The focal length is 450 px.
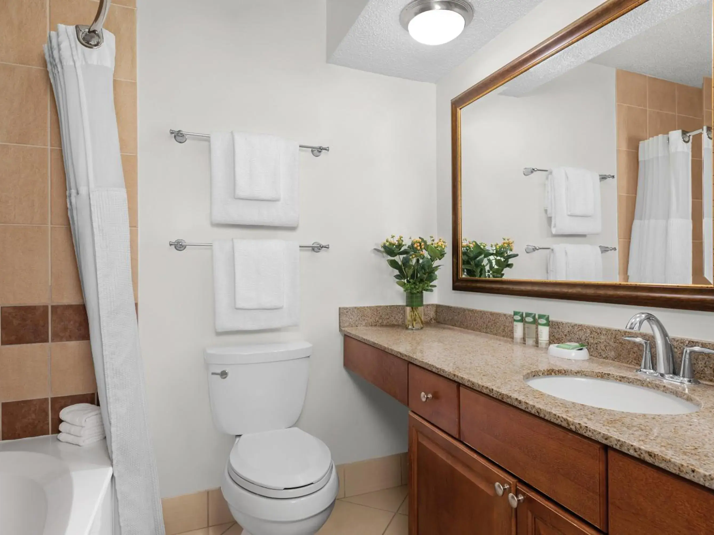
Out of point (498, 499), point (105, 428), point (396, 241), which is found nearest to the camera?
point (498, 499)

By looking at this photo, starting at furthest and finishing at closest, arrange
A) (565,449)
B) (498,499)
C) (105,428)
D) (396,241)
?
(396,241) > (105,428) > (498,499) > (565,449)

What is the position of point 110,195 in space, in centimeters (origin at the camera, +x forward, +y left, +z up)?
(159, 86, 25)

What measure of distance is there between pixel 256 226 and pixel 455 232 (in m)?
0.98

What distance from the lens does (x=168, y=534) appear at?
6.29 ft

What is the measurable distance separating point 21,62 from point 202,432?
5.31 ft

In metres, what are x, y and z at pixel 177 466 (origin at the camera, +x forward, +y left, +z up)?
(1.95, 0.77, -0.86)

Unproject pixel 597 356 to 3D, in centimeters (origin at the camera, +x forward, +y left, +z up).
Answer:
(146, -80, -29)

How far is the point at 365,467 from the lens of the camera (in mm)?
2259

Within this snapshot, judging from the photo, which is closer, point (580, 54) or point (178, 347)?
point (580, 54)

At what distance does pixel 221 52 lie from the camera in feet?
6.66

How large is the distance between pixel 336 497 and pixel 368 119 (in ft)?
6.19

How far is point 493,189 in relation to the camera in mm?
2003

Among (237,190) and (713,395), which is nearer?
(713,395)

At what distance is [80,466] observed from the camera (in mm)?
1478

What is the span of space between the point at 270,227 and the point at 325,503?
117 centimetres

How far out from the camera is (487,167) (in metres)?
2.04

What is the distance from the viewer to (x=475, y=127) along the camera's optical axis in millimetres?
2105

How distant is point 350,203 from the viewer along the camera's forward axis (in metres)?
2.24

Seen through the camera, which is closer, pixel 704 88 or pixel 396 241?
pixel 704 88

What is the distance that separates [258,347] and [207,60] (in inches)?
50.7

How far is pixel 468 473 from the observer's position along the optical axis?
4.02 feet

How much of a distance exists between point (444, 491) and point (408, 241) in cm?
130
